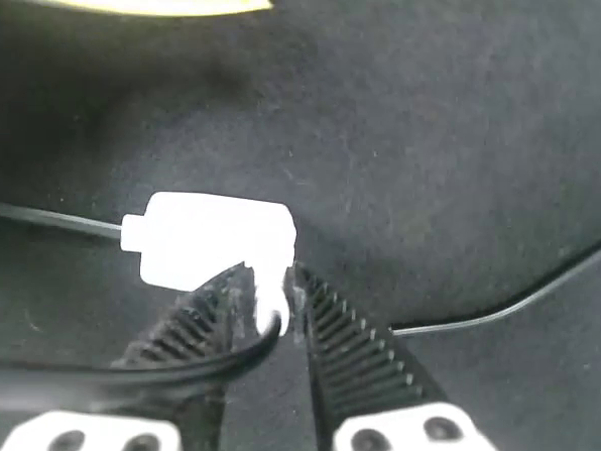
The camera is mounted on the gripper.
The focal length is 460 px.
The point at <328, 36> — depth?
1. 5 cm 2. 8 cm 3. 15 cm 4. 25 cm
3. 15 cm

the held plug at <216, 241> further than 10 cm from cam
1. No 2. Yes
2. Yes

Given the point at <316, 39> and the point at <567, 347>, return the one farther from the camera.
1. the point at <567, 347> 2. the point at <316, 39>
1. the point at <567, 347>

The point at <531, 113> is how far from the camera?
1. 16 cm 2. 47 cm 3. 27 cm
1. 16 cm

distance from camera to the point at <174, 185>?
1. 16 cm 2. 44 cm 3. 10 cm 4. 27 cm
1. 16 cm

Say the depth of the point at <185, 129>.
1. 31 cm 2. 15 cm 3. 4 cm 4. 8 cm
2. 15 cm

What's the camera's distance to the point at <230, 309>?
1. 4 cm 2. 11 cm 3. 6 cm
2. 11 cm

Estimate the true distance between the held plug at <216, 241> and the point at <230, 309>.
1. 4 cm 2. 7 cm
1. 4 cm

